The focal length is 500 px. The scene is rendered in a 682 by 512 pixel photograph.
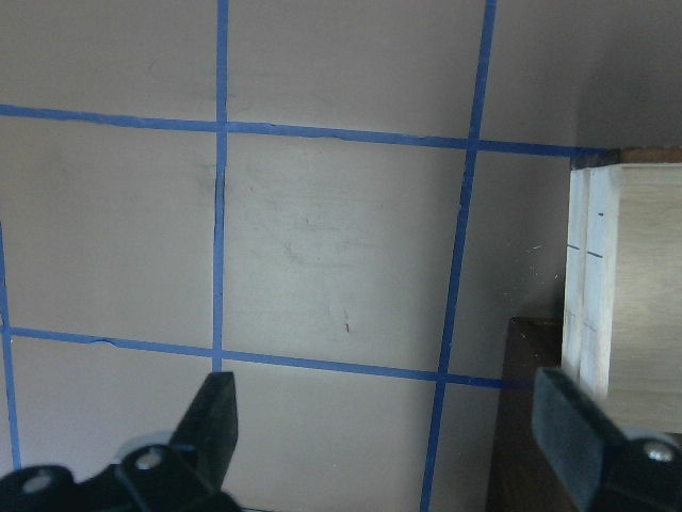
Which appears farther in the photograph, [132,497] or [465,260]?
[465,260]

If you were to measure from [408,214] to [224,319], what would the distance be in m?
0.22

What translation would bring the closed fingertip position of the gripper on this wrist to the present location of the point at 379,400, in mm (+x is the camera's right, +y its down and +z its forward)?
(21, 117, 374)

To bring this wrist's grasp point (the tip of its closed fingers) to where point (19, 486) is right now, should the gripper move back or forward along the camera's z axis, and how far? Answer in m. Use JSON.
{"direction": "back", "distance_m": 0.069}

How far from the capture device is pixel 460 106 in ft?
1.51

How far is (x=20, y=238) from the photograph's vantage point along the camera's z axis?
1.729ft

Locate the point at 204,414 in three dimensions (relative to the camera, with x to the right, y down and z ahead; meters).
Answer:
(-0.035, 0.038, 0.118)

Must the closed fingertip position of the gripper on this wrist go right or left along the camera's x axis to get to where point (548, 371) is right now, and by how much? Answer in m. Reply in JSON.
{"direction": "right", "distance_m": 0.044}

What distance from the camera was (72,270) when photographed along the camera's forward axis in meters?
0.53

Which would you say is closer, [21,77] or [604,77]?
[604,77]

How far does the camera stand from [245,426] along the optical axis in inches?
21.83

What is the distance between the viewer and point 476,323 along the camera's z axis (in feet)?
1.66

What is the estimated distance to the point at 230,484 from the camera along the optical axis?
573 millimetres

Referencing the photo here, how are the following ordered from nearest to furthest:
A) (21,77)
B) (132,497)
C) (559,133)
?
1. (132,497)
2. (559,133)
3. (21,77)

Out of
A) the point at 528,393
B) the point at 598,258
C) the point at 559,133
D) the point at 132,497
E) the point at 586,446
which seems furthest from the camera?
the point at 559,133

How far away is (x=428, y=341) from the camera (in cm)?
51.4

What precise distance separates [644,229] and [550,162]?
0.13 m

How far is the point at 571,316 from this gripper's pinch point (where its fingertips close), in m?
0.25

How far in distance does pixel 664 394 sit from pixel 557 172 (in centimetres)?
20.9

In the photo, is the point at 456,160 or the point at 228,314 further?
the point at 228,314

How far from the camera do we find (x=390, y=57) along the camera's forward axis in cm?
45.8

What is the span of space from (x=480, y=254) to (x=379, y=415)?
0.20m

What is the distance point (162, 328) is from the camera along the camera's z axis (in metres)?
0.54

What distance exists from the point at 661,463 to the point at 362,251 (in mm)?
411

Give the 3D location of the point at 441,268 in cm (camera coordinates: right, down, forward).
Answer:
(9.2, 1.4, 49.6)

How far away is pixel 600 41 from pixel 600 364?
0.29 m

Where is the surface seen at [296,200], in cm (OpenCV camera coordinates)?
(-5.2, -5.4, 49.4)
